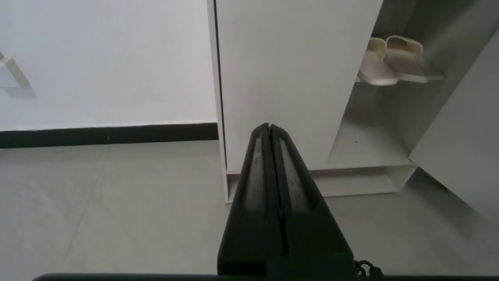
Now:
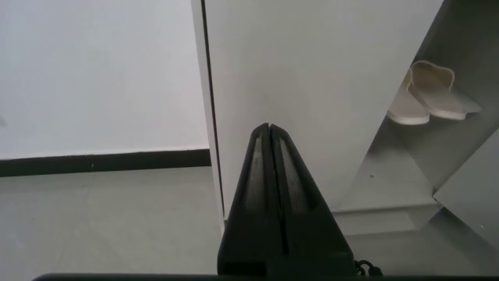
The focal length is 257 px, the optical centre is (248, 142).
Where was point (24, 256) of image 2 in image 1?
[53, 211]
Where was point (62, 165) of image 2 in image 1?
[82, 137]
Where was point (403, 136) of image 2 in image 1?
[385, 109]
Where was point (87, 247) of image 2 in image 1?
[107, 204]
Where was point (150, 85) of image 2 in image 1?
[163, 61]
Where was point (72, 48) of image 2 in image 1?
[98, 27]
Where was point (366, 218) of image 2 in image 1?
[352, 179]
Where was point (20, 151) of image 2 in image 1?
[45, 123]
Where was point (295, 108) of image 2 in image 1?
[285, 63]
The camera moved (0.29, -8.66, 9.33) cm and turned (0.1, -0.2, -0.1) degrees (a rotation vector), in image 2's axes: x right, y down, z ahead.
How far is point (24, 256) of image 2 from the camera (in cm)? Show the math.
Match in image 1: (53, 211)
Lens distortion: small
With the camera's turn undone = (53, 211) rotated by (-0.1, 0.2, 0.1) degrees = (54, 211)
Shift in y = 211 - 256 = -45 px
Pixels from centre = 211 - 142 = 69 px
Depth = (focal length * move down - pixels from centre * move ahead) / shift = (257 * (-8.66) - 69 * 9.33) / (-45) = (-2225.62 - 643.77) / (-45) = -2869.39 / (-45) = 63.8 cm
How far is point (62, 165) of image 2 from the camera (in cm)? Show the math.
Match in image 1: (82, 137)
Lens distortion: small
With the camera's turn undone = (82, 137) rotated by (-0.1, 0.2, 0.1) degrees = (83, 137)
Shift in y = 137 - 165 = -28 px
Pixels from centre = 137 - 142 = -5 px
Depth = (focal length * move down - pixels from centre * move ahead) / shift = (257 * (-8.66) - (-5) * 9.33) / (-28) = (-2225.62 - (-46.65)) / (-28) = -2178.97 / (-28) = 77.8 cm
